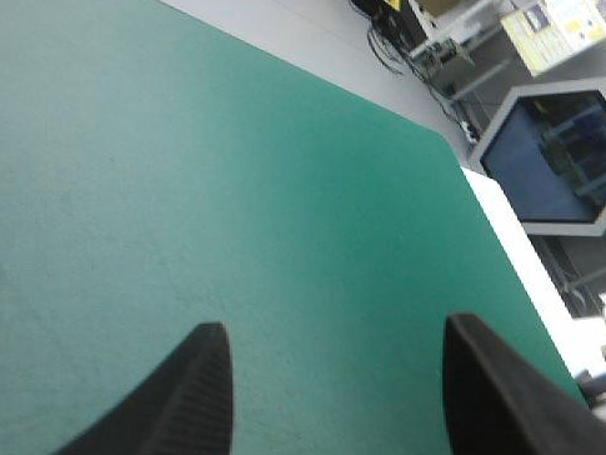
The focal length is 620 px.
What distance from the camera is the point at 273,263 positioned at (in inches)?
17.93

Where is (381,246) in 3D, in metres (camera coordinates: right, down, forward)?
(0.078, 0.019, 0.610)

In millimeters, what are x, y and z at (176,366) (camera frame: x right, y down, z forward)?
(-20, 22, 99)

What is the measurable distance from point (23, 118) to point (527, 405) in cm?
33.5

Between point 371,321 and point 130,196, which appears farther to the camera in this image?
point 371,321

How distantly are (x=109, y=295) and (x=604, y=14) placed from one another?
4591 mm

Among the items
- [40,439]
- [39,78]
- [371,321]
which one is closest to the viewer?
[40,439]

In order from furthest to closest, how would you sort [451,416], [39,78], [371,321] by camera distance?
[371,321] → [39,78] → [451,416]

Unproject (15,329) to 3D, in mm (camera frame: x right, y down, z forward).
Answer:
(-128, 45, 287)

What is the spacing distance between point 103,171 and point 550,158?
4446 mm

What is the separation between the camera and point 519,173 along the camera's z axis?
4.49 meters

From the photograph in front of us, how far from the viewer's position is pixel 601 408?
108.5 centimetres

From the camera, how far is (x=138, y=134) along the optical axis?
0.41 m

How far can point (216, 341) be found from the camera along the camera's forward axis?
0.11 metres

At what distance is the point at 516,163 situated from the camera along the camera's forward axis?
4.50 meters

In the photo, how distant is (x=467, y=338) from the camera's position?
10.3 cm

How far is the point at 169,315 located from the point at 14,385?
9.5 cm

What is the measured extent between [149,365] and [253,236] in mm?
147

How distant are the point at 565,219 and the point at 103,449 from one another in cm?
465.5

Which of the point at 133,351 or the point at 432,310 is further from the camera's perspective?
the point at 432,310

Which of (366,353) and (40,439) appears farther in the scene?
(366,353)

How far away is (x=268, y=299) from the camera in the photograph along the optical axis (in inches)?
16.91

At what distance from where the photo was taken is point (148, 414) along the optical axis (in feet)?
0.28
